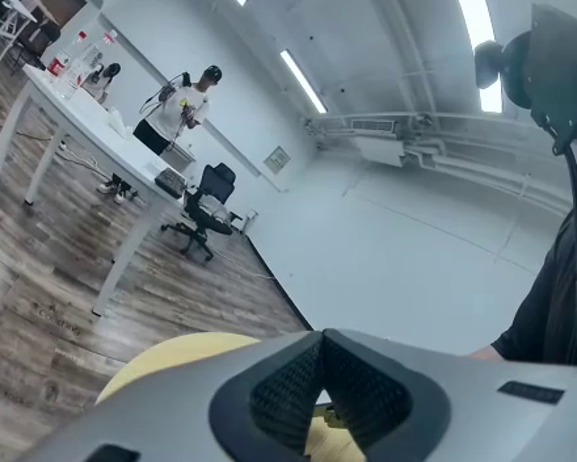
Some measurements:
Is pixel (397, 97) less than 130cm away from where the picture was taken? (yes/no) No.
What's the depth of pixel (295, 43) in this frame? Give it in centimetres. Approximately 289.2cm.
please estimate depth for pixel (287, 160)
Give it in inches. Approximately 208.2in.
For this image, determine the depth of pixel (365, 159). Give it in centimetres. Approximately 407.5cm.
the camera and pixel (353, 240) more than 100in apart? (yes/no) Yes.
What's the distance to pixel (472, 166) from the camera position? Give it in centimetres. Approximately 174.3cm.
